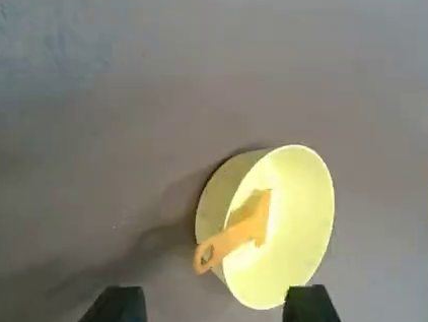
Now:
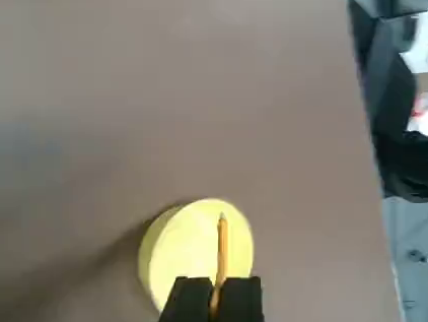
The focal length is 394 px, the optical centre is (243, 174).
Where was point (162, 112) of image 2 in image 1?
[244, 21]
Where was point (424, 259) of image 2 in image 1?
hidden
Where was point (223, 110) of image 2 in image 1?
[309, 35]
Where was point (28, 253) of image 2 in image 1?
[58, 191]
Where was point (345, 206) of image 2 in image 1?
[406, 179]
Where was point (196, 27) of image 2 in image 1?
out of view
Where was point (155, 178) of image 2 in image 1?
[226, 110]
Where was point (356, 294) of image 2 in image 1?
[401, 279]
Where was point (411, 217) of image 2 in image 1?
hidden
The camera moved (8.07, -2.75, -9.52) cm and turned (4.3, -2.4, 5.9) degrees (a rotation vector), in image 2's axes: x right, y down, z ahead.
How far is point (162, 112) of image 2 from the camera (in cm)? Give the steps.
Same point in image 1: (244, 21)
Lens distortion: small
Without the rotation = (244, 21) rotated by (-4.3, 2.4, -5.9) degrees = (246, 54)
Disparity in x = 246 - 162 = 84 px
Pixels from centre = 246 - 243 = 3 px
Depth = (focal length · move right - pixels from centre · move ahead) / disparity = (394 · 8.07 - 3 · (-9.52)) / 84 = (3179.58 - (-28.56)) / 84 = 3208.14 / 84 = 38.2 cm
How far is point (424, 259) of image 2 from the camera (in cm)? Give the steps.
Same point in image 1: hidden, so can't triangulate
Estimated depth ≈ 244.6 cm
